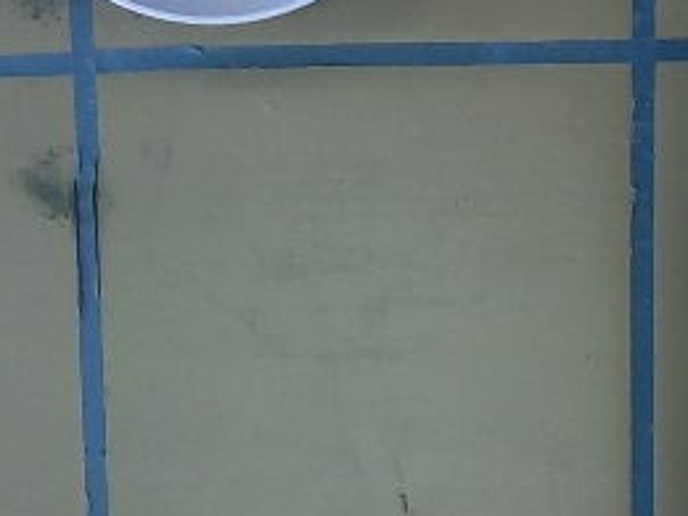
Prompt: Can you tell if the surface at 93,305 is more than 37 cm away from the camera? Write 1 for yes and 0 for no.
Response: 1

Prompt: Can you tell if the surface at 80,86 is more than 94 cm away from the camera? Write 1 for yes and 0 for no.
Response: 0

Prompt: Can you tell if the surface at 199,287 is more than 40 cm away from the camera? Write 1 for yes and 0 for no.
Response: 1

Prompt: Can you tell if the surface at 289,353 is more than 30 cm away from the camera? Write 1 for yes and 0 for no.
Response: 1

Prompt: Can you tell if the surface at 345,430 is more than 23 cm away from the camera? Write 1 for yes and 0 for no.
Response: 1

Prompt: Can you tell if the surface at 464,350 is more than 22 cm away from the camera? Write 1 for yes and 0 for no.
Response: 1

